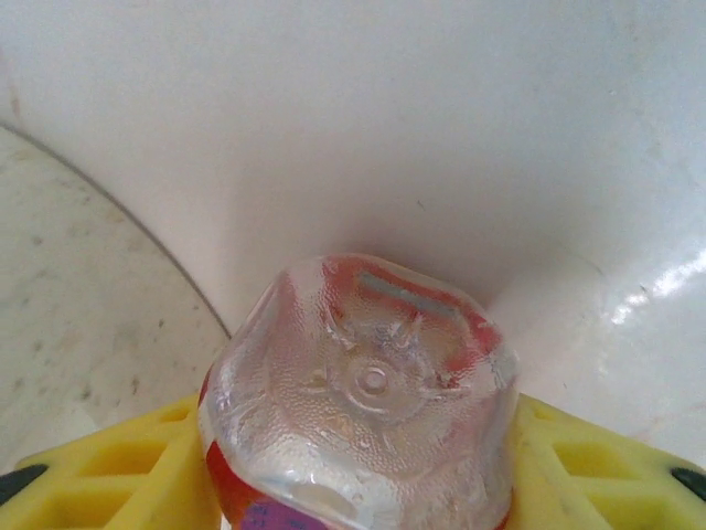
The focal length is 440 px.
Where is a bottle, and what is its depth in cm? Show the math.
Location: (356, 409)
Endpoints: (202, 391), (514, 391)
Span in pixels = 514 - 202 = 312 px
True span ≈ 5.4 cm
Distance from the camera = focal length · true span / span in pixels = 440 · 5.4 / 312 = 7.6 cm
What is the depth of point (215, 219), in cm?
13.2
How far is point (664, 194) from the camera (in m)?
0.077
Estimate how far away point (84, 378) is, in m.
0.120
